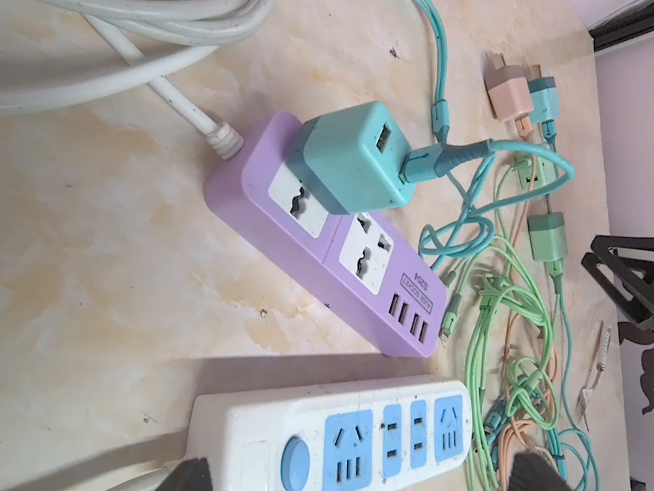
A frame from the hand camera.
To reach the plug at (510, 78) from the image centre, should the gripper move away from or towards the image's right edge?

Towards.

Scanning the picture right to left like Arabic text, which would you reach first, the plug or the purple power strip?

The plug.

